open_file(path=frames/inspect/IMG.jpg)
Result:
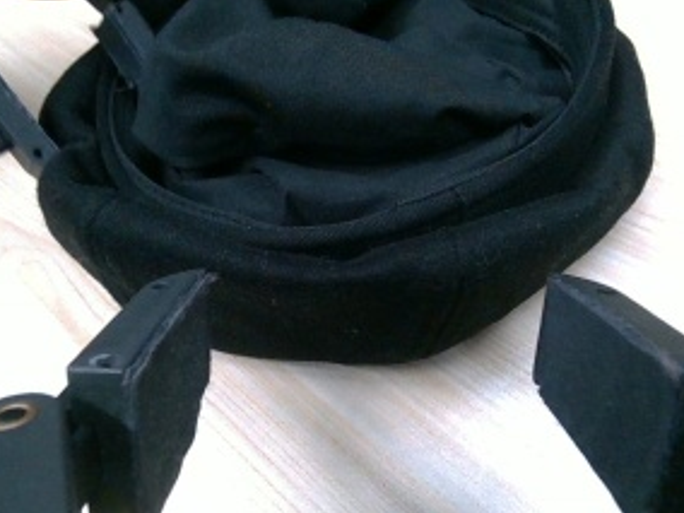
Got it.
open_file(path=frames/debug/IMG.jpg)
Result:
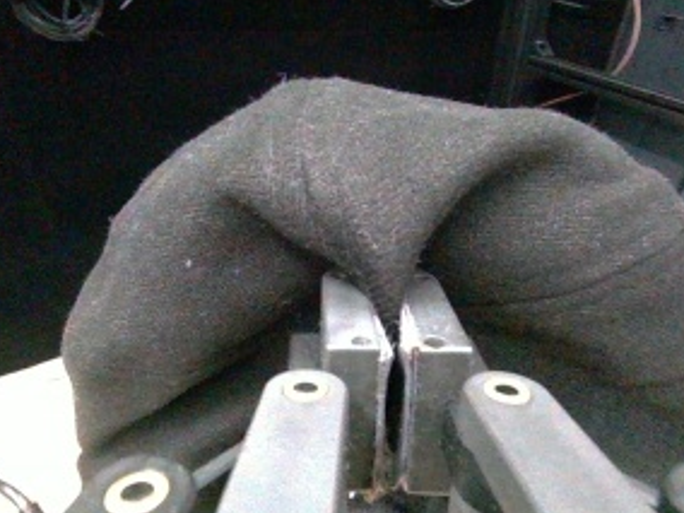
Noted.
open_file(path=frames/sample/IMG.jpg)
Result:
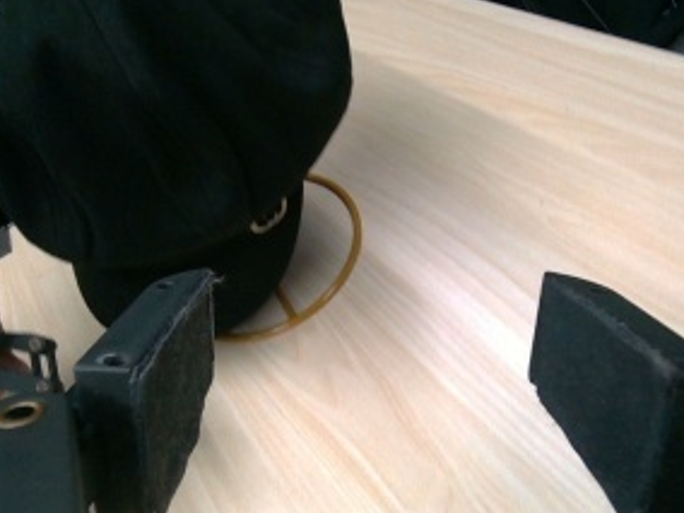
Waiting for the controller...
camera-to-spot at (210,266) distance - 28.0 centimeters
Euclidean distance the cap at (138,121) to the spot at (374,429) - 20.1 centimeters
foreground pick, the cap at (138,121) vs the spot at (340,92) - the cap at (138,121)
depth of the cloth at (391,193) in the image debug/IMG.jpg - 8.6 centimeters
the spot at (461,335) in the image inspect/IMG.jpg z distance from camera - 15.2 centimeters
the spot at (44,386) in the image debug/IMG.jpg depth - 113.2 centimeters
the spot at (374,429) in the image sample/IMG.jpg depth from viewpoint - 29.4 centimeters
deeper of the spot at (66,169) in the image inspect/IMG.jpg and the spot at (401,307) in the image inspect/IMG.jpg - the spot at (66,169) in the image inspect/IMG.jpg
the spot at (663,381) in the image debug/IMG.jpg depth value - 9.8 centimeters
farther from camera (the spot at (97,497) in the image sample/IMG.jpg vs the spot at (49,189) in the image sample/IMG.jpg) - the spot at (49,189) in the image sample/IMG.jpg
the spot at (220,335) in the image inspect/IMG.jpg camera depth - 16.2 centimeters
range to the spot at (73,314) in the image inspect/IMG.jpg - 18.7 centimeters
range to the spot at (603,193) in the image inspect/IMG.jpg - 14.7 centimeters
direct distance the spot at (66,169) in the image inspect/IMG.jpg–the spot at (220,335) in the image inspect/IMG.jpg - 7.0 centimeters
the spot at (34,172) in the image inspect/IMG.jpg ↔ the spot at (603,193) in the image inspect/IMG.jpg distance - 17.4 centimeters
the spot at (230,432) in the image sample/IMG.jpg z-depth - 31.9 centimeters
